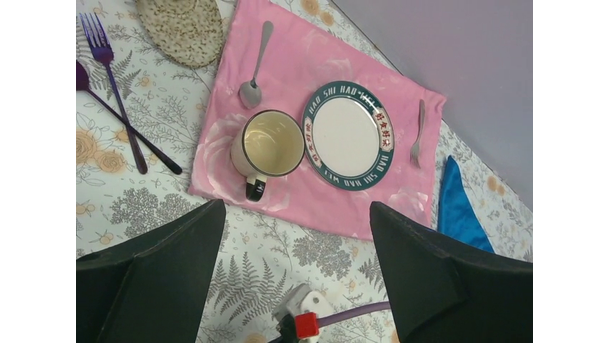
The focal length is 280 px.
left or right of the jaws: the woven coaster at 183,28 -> left
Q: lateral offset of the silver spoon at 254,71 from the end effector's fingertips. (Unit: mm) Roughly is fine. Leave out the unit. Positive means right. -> -73
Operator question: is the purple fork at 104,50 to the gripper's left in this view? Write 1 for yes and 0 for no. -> 1
